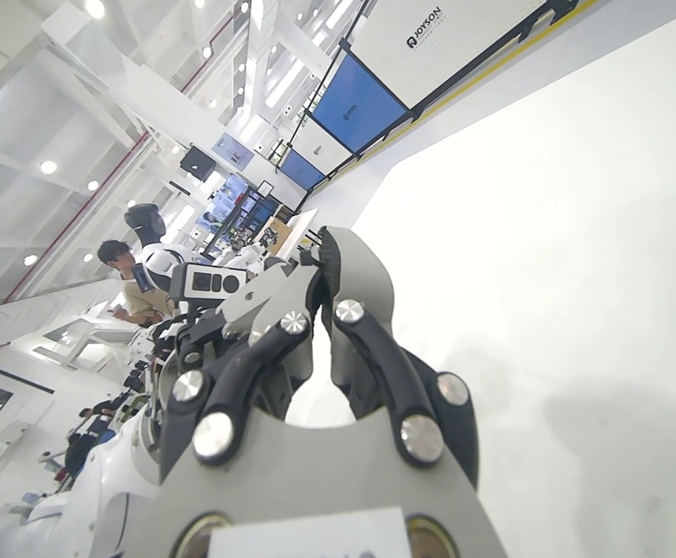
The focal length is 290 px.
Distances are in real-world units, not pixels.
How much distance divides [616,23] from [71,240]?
285.25 inches

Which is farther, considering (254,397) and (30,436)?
(30,436)

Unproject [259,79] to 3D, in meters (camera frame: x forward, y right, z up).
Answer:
(5.095, -1.588, 4.153)

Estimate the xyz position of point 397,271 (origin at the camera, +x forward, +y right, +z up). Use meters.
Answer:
(0.404, 0.089, 0.014)

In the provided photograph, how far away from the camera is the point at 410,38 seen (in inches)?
81.52

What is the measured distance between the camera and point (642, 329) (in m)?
0.165

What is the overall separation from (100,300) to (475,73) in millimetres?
7440

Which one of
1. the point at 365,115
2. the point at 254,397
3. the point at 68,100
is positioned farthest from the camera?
the point at 68,100

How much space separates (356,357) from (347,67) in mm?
3312

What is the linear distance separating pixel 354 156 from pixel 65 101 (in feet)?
13.665

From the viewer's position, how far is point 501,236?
11.09 inches

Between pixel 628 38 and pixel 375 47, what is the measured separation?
72.55 inches

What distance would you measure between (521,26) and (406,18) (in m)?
0.825

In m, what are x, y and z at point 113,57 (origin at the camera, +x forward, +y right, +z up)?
(2.814, -2.670, 2.647)

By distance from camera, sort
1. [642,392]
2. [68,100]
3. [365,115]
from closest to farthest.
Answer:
[642,392] → [365,115] → [68,100]

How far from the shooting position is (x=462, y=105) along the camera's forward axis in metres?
1.976

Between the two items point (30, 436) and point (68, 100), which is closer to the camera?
point (68, 100)

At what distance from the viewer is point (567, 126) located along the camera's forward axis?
0.921 ft

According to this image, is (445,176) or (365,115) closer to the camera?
(445,176)

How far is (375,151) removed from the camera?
314.5cm

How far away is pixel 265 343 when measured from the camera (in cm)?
8.2

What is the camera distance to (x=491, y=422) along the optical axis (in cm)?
20.3

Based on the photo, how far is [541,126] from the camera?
31.2 centimetres
